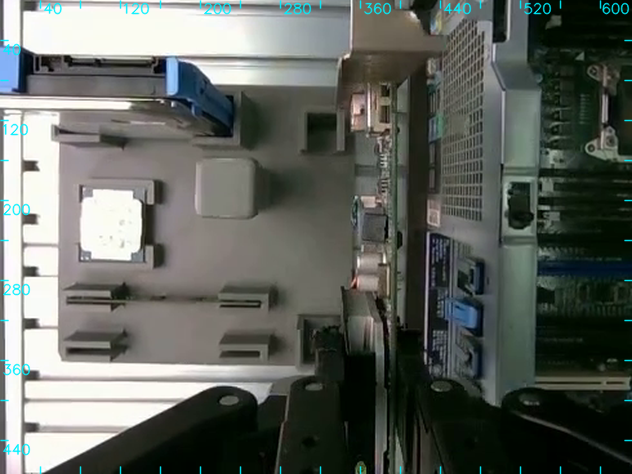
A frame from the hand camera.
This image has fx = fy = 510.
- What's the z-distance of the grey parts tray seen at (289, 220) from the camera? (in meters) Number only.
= 0.376
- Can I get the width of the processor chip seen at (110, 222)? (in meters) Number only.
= 0.044
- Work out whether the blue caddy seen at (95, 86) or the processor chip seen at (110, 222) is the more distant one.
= processor chip
